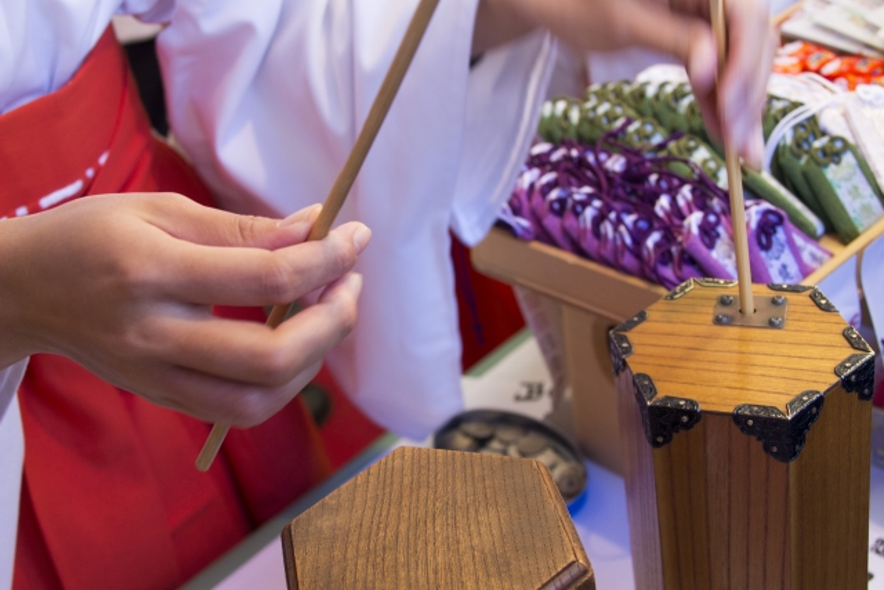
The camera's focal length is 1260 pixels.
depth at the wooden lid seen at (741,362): 577 mm
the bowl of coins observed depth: 835 mm
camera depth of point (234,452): 827 mm
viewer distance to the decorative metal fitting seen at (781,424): 543 mm
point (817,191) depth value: 838 mm
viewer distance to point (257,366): 519 mm
